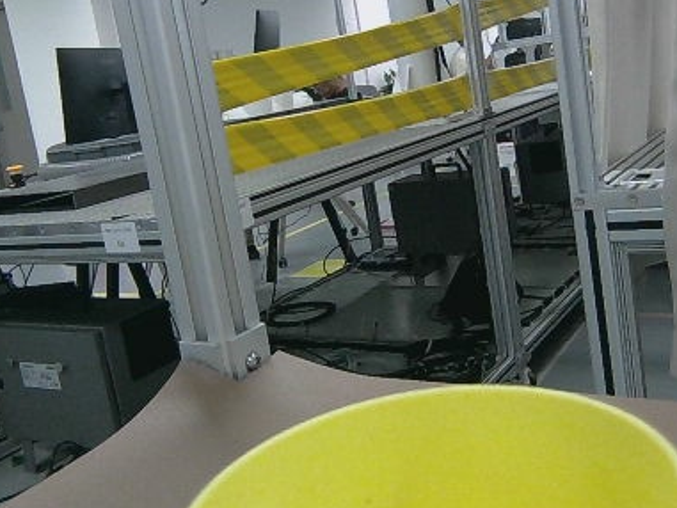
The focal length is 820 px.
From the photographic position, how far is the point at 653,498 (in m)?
0.130

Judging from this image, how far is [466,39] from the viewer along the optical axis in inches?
84.57

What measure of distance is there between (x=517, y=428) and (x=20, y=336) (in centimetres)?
204.1

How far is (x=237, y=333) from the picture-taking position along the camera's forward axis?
1.412 feet

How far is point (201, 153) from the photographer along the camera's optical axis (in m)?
0.407

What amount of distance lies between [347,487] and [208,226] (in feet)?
0.858

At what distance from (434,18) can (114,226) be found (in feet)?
3.500

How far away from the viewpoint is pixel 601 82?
1.079 meters

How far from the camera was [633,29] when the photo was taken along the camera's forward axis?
1104 mm

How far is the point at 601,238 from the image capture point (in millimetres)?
932

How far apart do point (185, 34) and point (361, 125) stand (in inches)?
54.67

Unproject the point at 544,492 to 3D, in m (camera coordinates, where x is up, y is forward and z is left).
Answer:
(-0.045, 0.157, -0.039)

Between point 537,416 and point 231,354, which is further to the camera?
point 231,354

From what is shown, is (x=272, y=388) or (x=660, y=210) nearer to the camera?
(x=272, y=388)

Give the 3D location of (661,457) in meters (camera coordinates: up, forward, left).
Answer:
(-0.032, 0.128, -0.050)

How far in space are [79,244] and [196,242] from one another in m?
1.132

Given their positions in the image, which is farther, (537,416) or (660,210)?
(660,210)

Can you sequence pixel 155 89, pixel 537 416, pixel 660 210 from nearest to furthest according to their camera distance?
1. pixel 537 416
2. pixel 155 89
3. pixel 660 210

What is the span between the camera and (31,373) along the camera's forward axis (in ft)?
6.705

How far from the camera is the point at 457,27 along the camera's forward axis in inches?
84.88

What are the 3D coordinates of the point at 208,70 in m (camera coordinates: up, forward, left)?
(0.091, 0.407, 0.064)

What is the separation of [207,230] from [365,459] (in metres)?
0.259

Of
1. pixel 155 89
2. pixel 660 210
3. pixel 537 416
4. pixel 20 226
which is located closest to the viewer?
pixel 537 416
